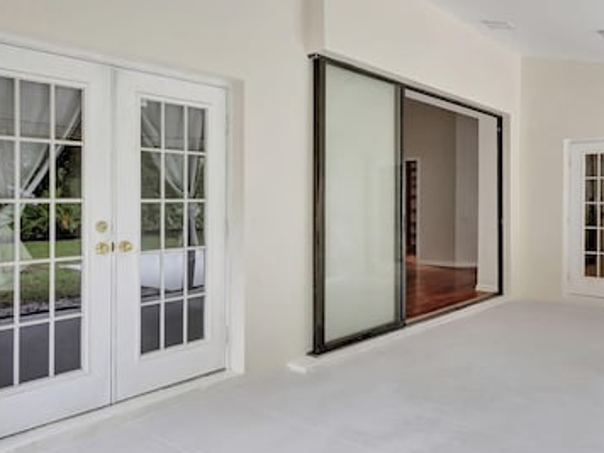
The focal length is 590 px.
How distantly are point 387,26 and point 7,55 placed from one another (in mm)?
2846

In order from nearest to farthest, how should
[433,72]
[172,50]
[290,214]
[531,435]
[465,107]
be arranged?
[531,435] → [172,50] → [290,214] → [433,72] → [465,107]

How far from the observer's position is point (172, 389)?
3.83m

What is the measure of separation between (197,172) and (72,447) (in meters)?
1.72

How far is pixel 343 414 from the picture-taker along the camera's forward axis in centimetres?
339

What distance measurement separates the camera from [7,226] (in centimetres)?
316

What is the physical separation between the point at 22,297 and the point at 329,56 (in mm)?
2592

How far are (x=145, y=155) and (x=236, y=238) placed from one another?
83 centimetres

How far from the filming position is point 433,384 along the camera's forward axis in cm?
387

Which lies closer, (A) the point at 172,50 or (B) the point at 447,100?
(A) the point at 172,50

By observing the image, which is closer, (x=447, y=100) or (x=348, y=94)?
(x=348, y=94)

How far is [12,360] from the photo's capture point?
126 inches

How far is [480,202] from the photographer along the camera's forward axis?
24.6ft

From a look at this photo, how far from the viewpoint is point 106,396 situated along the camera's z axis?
11.7 feet

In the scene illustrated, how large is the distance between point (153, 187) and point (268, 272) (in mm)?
1004

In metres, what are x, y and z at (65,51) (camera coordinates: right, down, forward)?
(-1.23, -0.92, 3.20)

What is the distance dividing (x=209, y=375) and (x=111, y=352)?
2.40 feet

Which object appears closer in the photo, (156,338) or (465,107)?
(156,338)

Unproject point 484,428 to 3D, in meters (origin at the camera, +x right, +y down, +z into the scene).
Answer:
(0.98, 1.08, 3.12)

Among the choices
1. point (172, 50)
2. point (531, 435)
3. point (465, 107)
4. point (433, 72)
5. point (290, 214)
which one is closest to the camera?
point (531, 435)

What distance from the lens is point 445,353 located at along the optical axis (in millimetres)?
4601

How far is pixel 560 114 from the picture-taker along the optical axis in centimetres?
658

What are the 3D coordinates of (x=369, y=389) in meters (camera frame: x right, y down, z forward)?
(0.44, 1.04, 3.80)
